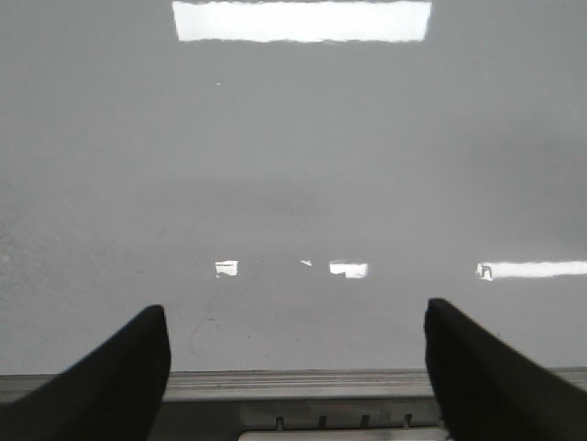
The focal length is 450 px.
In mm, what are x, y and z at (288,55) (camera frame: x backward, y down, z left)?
(-324, -112, 6)

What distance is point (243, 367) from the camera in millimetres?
317

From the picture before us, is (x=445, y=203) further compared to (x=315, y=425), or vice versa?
(x=315, y=425)

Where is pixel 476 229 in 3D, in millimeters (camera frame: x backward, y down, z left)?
(-325, 13, -129)

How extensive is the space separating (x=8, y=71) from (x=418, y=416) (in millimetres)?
433

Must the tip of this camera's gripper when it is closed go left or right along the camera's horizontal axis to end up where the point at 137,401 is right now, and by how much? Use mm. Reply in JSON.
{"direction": "left", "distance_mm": 33}

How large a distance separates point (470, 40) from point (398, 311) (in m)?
0.203

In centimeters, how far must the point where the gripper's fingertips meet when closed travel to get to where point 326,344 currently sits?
21.2

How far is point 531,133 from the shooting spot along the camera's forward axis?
328 millimetres

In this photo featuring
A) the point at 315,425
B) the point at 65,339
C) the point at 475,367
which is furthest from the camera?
the point at 315,425

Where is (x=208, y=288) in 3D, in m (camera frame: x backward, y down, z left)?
(-0.318, 0.055, 0.063)

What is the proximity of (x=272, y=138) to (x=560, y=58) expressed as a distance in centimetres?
21.8

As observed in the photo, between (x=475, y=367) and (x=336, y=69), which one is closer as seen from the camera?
(x=475, y=367)

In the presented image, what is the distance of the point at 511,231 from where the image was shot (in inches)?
12.81

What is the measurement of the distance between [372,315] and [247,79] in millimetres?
191

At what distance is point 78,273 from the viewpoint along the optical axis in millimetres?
316

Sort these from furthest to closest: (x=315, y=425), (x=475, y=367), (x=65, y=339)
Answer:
(x=315, y=425)
(x=65, y=339)
(x=475, y=367)

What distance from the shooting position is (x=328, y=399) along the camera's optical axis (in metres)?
0.314

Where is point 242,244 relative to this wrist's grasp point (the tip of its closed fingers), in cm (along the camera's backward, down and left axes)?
(-20.2, -0.8, 4.0)

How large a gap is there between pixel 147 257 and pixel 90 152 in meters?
0.084

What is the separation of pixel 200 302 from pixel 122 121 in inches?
5.48

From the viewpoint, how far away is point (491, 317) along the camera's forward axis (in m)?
0.323

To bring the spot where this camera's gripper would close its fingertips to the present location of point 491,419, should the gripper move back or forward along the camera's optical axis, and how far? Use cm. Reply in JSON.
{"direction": "back", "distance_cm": 3.5}

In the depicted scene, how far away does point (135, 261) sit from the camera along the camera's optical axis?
31.7 centimetres

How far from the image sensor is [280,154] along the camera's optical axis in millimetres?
323

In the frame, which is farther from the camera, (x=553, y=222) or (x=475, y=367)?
(x=553, y=222)

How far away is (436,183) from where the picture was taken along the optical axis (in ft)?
1.067
